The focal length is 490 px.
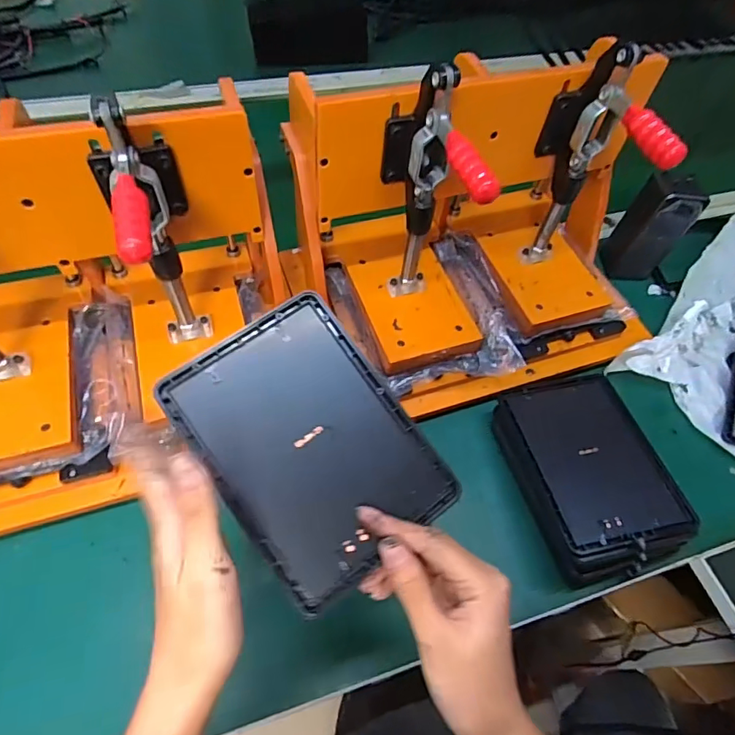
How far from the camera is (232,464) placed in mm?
290

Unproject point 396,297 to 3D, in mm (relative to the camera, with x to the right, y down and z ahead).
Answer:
(30, -73, 515)

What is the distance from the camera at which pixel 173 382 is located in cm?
29.4

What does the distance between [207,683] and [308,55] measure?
3.363 feet

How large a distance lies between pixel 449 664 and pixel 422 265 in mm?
390

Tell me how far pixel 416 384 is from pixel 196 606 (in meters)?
0.31

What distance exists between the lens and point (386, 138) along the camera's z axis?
0.40 m

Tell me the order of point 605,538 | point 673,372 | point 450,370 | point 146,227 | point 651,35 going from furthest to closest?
1. point 651,35
2. point 673,372
3. point 450,370
4. point 605,538
5. point 146,227

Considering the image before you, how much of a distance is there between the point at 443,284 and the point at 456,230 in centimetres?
9.5

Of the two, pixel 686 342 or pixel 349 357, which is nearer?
pixel 349 357

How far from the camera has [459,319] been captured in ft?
1.66

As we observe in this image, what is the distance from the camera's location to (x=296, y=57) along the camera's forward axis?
942 millimetres

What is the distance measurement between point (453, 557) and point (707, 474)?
374 millimetres

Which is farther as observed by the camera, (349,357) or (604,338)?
(604,338)

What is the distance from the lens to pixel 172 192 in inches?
14.61

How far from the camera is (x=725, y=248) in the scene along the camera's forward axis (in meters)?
0.62

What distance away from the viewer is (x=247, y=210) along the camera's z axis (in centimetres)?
41.8

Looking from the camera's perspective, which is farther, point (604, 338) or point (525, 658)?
point (525, 658)

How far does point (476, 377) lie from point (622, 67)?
0.28 metres

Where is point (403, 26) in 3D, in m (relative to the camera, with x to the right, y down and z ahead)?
(0.073, -0.694, 0.996)

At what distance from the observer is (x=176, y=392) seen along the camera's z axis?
29.2 cm

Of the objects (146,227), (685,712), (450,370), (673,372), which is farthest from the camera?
(685,712)

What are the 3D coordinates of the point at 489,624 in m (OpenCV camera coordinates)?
(0.066, 0.140, 0.266)
